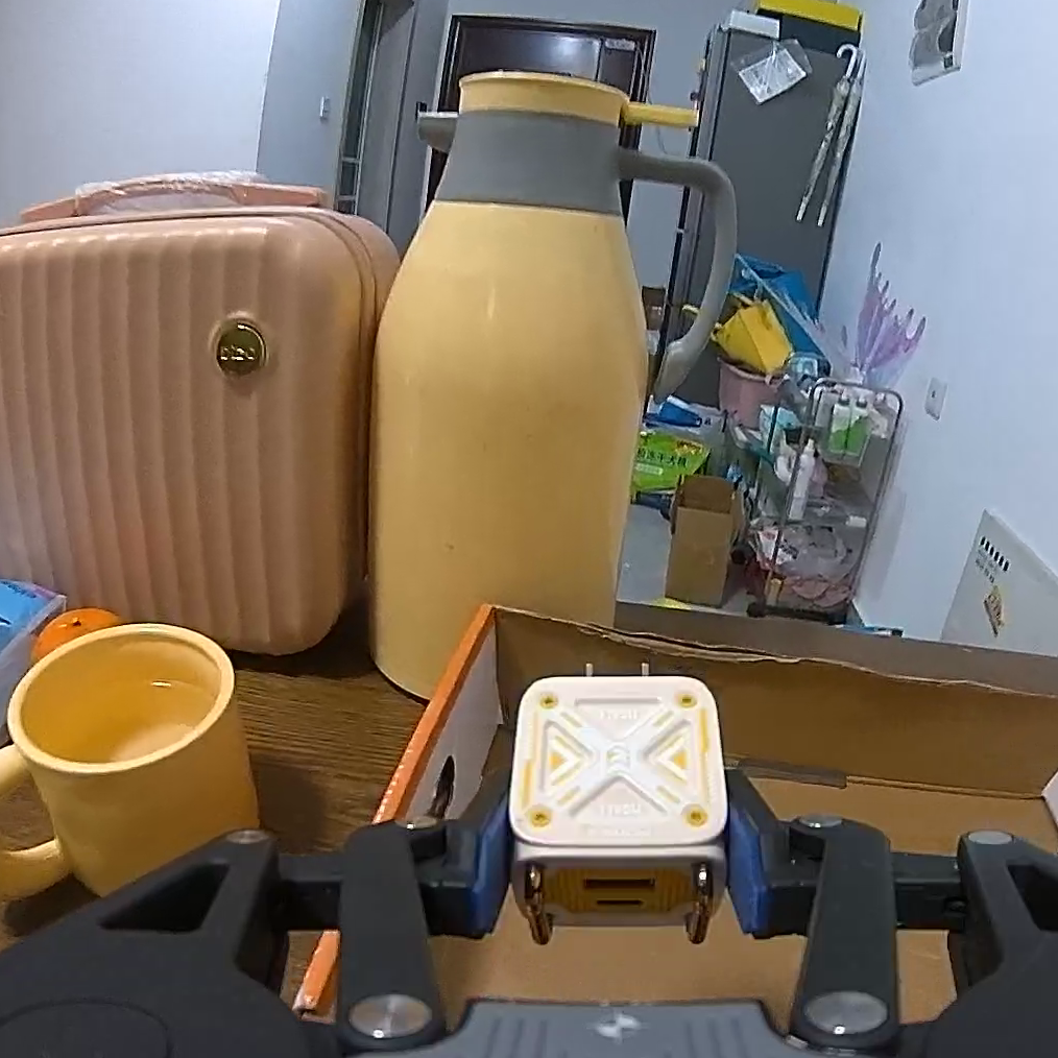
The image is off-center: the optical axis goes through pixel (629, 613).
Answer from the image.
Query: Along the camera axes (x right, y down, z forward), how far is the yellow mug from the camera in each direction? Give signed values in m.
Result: (-0.224, 0.061, 0.281)
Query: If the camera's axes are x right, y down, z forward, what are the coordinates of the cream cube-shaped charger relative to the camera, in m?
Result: (-0.001, 0.034, 0.132)
